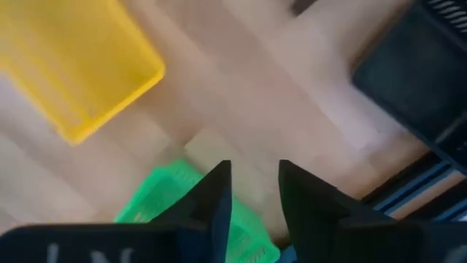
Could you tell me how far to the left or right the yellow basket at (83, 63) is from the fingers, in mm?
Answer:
left 172 millimetres
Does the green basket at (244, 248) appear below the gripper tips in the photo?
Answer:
yes
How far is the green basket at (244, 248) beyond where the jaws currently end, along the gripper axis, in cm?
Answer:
12 centimetres
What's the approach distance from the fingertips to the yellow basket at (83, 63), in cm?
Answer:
17 centimetres
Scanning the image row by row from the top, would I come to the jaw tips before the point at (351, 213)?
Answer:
yes
